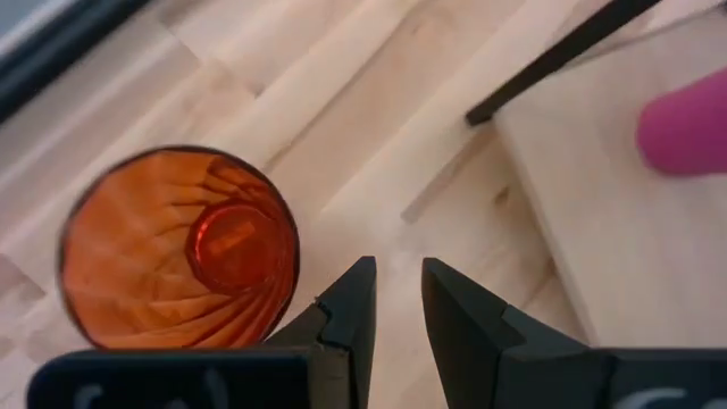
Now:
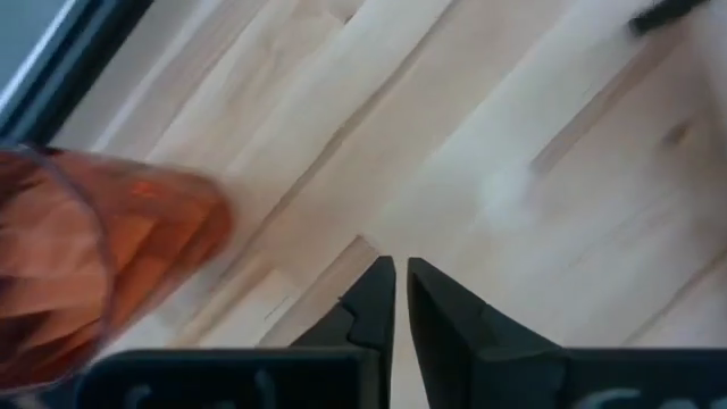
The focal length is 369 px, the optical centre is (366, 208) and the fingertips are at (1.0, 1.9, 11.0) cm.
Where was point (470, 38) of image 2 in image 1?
[357, 114]
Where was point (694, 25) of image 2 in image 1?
[499, 126]
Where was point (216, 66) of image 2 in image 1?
[134, 125]
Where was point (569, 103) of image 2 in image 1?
[429, 169]
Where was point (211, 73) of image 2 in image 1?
[130, 130]
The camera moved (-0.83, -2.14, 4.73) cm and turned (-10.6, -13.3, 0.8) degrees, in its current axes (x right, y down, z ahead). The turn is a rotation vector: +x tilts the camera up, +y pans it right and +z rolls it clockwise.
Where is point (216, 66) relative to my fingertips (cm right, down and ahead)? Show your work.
Match in image 1: (134, 125)
Lens distortion: small, but the parallax is too slight for a reliable depth
Depth by eye ≈ 24.9 cm
Right of the camera = (x - centre x) * depth / focal length = (216 - 366) * 24.9 / 369 = -10.1 cm
Down from the camera = (y - centre y) * depth / focal length = (66 - 208) * 24.9 / 369 = -9.6 cm
Offset = (right, down, depth) - fingertips = (-10.1, -9.6, 24.9) - (1.0, 1.9, 11.0) = (-11.1, -11.5, 13.9) cm
Between the fingers? no
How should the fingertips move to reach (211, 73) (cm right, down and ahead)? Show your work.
Match in image 1: (130, 130)
Lens distortion: small, but the parallax is too slight for a reliable depth
Depth by eye ≈ 24.9 cm
Right of the camera = (x - centre x) * depth / focal length = (211 - 366) * 24.9 / 369 = -10.5 cm
Down from the camera = (y - centre y) * depth / focal length = (73 - 208) * 24.9 / 369 = -9.1 cm
Offset = (right, down, depth) - fingertips = (-10.5, -9.1, 24.9) - (1.0, 1.9, 11.0) = (-11.5, -11.0, 13.9) cm
Between the fingers? no
